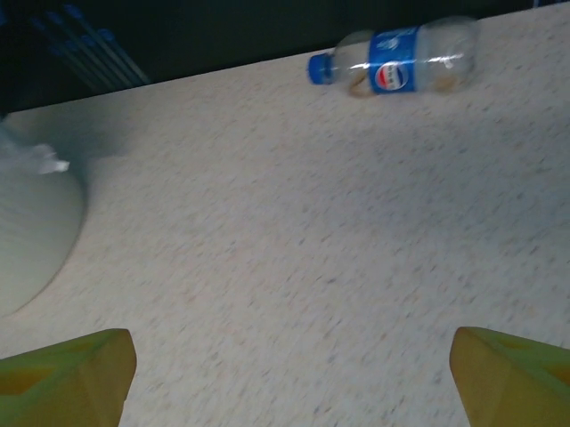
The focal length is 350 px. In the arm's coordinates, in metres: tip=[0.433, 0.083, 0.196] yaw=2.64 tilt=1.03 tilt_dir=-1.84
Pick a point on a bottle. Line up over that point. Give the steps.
Bottle: pixel (430, 57)
Spot straight below the gripper: (384, 389)
Gap right in the picture ≈ 0.080 m
Gap up in the picture ≈ 0.241 m
Picture right, in the arm's axes = (cos(yaw), sin(yaw)) = (cos(2.64), sin(2.64)) = (-0.877, 0.481)
Picture up, in the arm's axes = (-sin(yaw), cos(yaw)) = (-0.481, -0.877)
Move = gap right * picture right + gap up * picture up = 0.080 * (-0.877, 0.481) + 0.241 * (-0.481, -0.877) = (-0.186, -0.173) m
Goal = tip + move = (0.433, 0.083) + (-0.186, -0.173) = (0.247, -0.090) m
Distance to move = sqrt((-0.186)^2 + (-0.173)^2) = 0.254 m
Lined up before the move (within 0.02 m)? 0.254 >= 0.02, so no
